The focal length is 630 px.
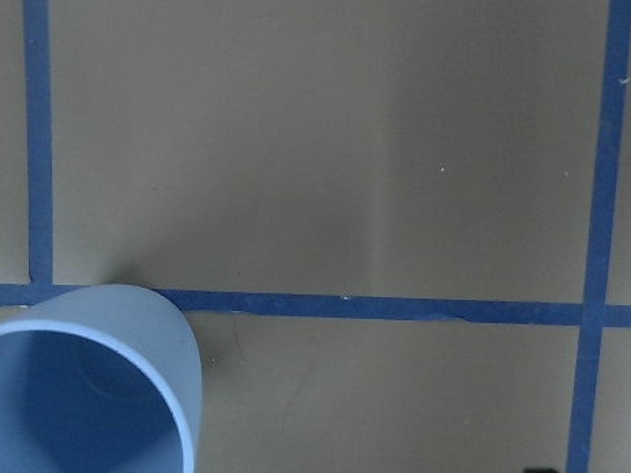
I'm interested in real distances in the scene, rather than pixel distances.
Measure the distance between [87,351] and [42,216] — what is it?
6.0 cm

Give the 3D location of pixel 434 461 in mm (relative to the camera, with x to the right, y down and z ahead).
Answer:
(52, 99, 277)

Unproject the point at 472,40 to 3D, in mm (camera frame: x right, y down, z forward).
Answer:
(62, -78, 257)

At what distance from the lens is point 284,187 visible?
0.259 m

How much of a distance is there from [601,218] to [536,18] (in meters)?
0.086

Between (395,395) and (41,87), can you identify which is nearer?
(41,87)

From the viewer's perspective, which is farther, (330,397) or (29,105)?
(330,397)

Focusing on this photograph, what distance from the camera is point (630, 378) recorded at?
277mm

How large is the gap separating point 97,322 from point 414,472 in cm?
17.0

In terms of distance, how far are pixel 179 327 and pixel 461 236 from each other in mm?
122

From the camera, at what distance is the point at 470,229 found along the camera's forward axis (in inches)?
10.48

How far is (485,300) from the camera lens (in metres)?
0.270

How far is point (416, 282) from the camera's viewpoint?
0.267 m

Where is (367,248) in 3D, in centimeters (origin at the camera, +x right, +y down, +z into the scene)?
(2.2, 0.5, 26.5)

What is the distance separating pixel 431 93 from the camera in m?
0.259

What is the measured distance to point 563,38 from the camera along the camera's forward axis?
25.9cm

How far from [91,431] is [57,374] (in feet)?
0.090

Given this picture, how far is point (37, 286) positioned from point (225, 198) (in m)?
0.088

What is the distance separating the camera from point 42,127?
25.1cm

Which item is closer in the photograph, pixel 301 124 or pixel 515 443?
pixel 301 124

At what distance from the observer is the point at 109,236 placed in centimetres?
25.7
